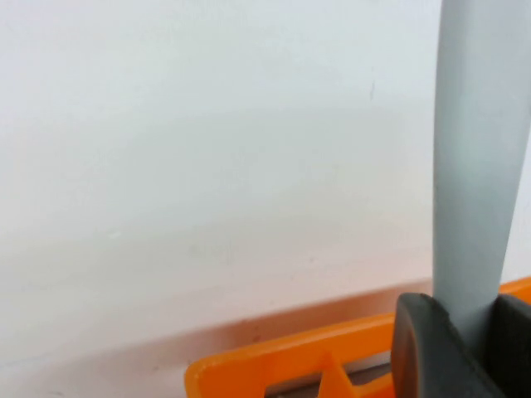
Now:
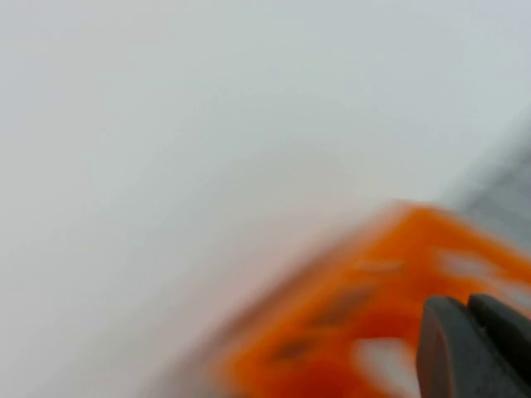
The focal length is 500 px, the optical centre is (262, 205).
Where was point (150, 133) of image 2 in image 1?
[261, 14]
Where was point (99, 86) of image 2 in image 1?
out of view
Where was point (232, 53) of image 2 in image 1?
out of view
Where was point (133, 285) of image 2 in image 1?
[148, 220]
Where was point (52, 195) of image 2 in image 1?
[100, 29]
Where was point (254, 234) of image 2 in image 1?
[320, 232]
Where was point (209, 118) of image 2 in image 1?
[341, 37]
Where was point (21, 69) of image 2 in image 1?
out of view
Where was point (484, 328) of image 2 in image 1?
on the gripper
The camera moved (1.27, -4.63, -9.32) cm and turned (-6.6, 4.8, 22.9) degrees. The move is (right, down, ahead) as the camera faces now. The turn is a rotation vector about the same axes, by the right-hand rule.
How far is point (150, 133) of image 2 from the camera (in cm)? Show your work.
Same point in image 1: (261, 14)
Lens distortion: small
Without the rotation = (261, 14) rotated by (6.6, -4.8, -22.9) degrees = (128, -31)
Shift in y = -31 - 133 = -164 px
Pixels from centre = -31 - 205 = -236 px
Depth = (focal length · move down - pixels from centre · move ahead) / shift = (500 · (-4.63) - (-236) · (-9.32)) / (-164) = (-2315 - 2199.52) / (-164) = -4514.52 / (-164) = 27.5 cm
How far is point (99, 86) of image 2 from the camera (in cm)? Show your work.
Same point in image 1: out of view, so can't triangulate
Depth by eye ≈ 24.6 cm
